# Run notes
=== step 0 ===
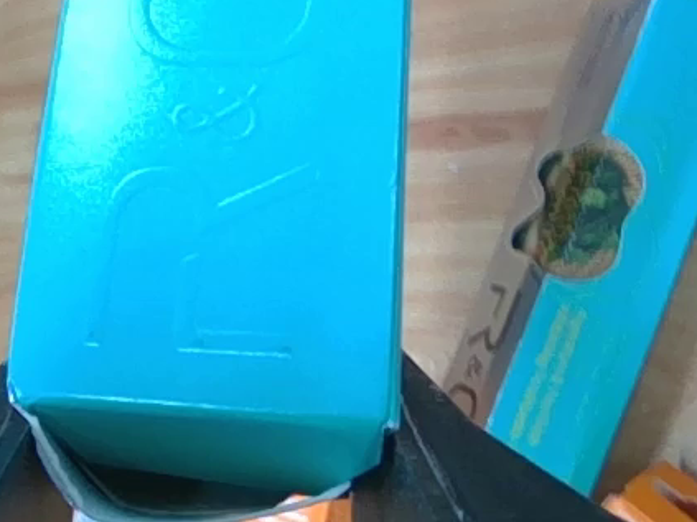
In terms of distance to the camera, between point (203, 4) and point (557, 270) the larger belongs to point (557, 270).
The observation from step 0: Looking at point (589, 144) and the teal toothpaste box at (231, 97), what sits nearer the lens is the teal toothpaste box at (231, 97).
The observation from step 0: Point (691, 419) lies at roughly 378 millimetres from the camera.
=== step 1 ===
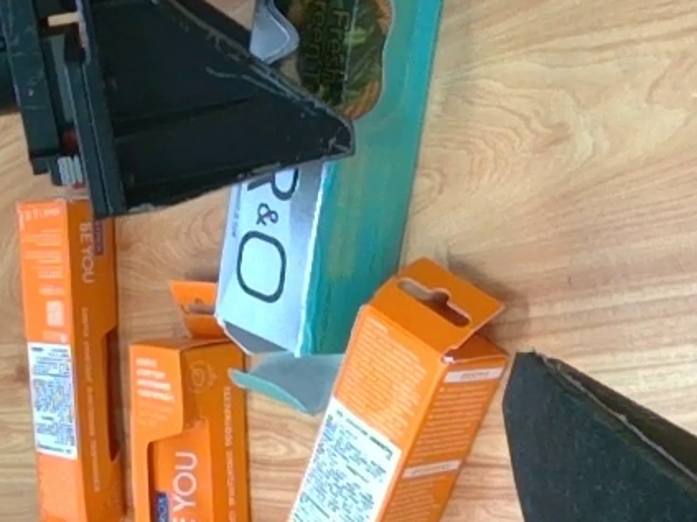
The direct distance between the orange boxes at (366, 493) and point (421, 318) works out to 62 millimetres.
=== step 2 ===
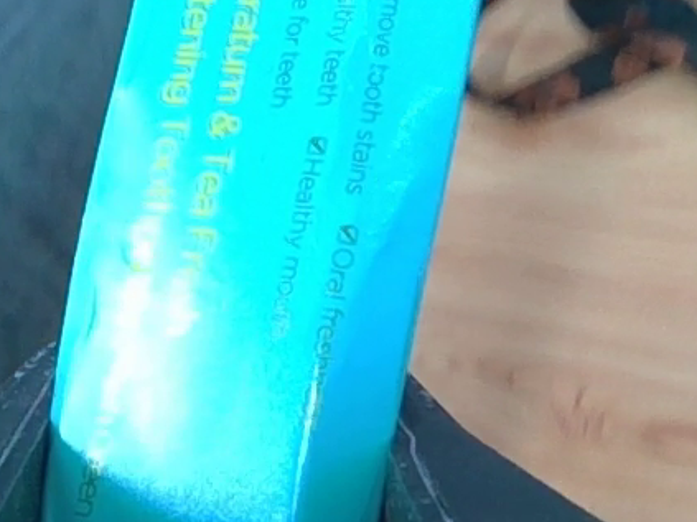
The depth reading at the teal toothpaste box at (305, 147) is 111 millimetres.
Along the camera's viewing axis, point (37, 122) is 674 millimetres out.
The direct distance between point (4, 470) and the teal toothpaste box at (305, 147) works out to 44 millimetres.
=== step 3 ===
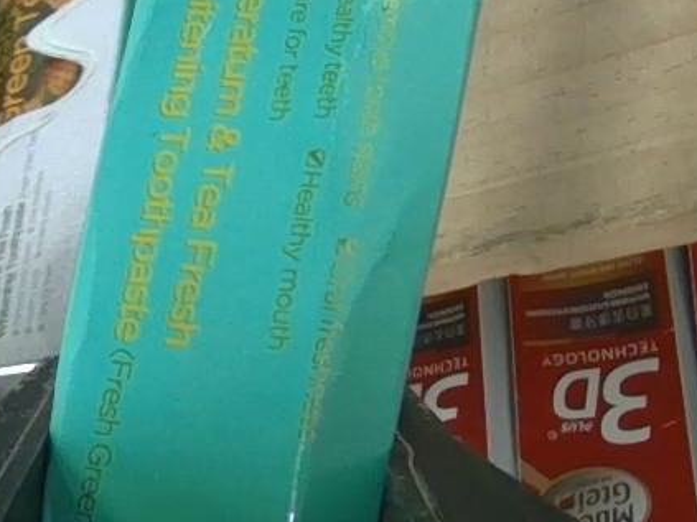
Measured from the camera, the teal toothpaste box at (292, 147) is 109 millimetres away.
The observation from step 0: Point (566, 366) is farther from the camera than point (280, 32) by 238 millimetres.
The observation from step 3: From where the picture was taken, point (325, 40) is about 112 millimetres away.
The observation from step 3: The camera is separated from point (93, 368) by 106 millimetres.
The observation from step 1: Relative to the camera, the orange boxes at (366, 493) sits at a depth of 359 millimetres.
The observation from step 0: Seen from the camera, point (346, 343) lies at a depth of 106 millimetres.
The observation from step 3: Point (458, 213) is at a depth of 217 millimetres.
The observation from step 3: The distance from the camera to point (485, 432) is 383 millimetres.
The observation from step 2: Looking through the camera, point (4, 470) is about 97 millimetres away.
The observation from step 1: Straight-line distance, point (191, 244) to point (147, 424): 81 millimetres.
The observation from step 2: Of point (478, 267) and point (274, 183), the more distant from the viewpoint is point (478, 267).
